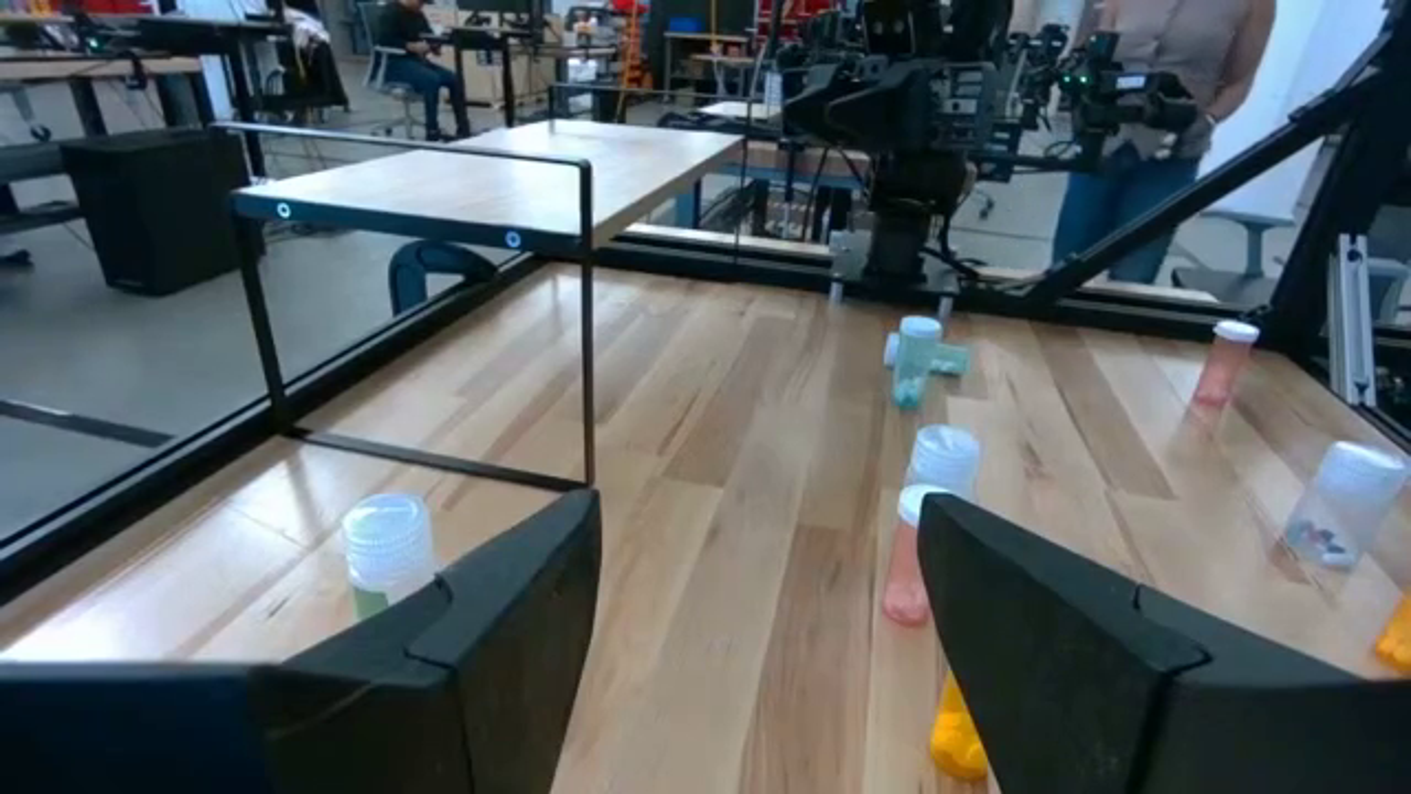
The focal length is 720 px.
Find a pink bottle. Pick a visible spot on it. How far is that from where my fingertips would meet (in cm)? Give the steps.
Where the fingertips would meet: at (776, 528), depth ≈ 11.0 cm
Pink bottle: at (1237, 334), depth ≈ 52.5 cm
Ahead = object depth - fingertip depth = 52.5 - 11.0 = 41.5 cm
Right of the fingertips ≈ 38.2 cm
Down from the fingertips ≈ -7.1 cm
Straight-line distance = sqrt(ahead^2 + right^2 + down^2) = sqrt(41.5^2 + 38.2^2 + (-7.1)^2) = 56.8 cm
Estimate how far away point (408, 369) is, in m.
0.53
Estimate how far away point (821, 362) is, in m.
0.58
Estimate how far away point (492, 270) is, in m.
0.66
